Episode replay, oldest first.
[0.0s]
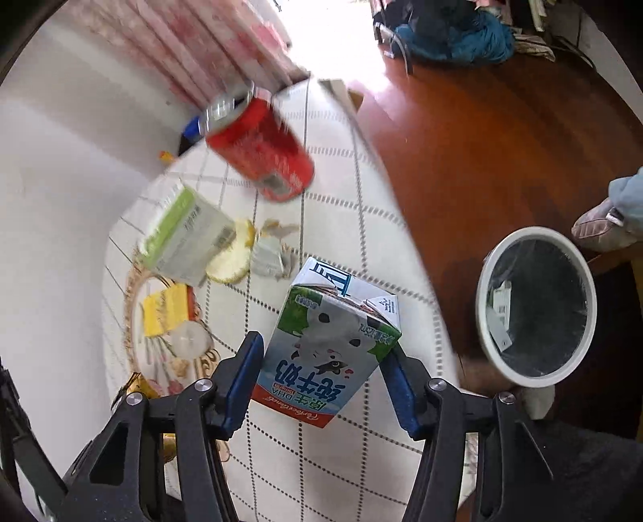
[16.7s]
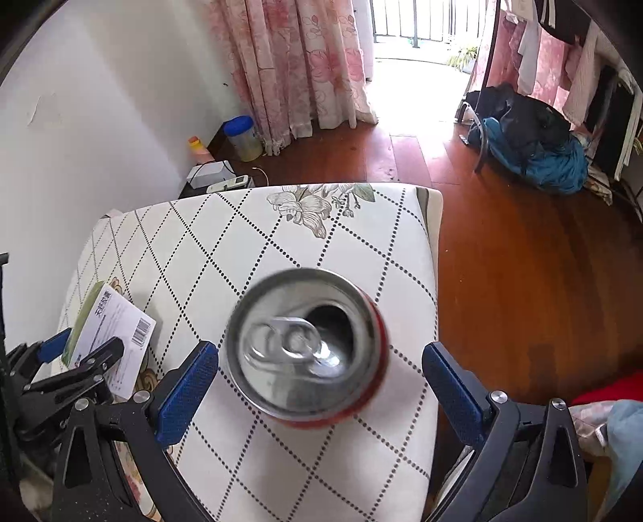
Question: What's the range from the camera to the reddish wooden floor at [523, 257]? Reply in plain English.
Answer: The camera sees the reddish wooden floor at [523, 257] at a depth of 61.8 centimeters.

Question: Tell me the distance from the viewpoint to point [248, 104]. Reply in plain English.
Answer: Measured from the camera, point [248, 104] is 81.9 centimeters away.

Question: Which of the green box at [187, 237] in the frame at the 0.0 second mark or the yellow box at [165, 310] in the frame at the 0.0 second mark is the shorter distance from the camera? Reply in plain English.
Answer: Of the two, the green box at [187, 237] in the frame at the 0.0 second mark and the yellow box at [165, 310] in the frame at the 0.0 second mark, the one nearest the camera is the green box.

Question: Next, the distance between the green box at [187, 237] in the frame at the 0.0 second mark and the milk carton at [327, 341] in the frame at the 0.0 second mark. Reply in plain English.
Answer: The distance of the green box at [187, 237] in the frame at the 0.0 second mark from the milk carton at [327, 341] in the frame at the 0.0 second mark is about 18.5 centimeters.

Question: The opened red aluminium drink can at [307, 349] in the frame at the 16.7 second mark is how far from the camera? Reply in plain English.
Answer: Seen from the camera, the opened red aluminium drink can at [307, 349] in the frame at the 16.7 second mark lies at a depth of 7.7 centimeters.

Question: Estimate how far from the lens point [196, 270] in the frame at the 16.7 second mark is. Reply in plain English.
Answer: The camera sees point [196, 270] in the frame at the 16.7 second mark at a depth of 24.1 centimeters.

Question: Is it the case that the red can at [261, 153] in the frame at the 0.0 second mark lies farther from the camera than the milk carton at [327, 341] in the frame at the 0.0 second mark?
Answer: yep

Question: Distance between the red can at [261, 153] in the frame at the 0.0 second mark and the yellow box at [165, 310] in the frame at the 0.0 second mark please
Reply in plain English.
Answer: Taking depth into account, the red can at [261, 153] in the frame at the 0.0 second mark and the yellow box at [165, 310] in the frame at the 0.0 second mark are 22.4 centimeters apart.

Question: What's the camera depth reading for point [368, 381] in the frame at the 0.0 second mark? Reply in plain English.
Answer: Along the camera's viewing axis, point [368, 381] in the frame at the 0.0 second mark is 17.8 centimeters out.

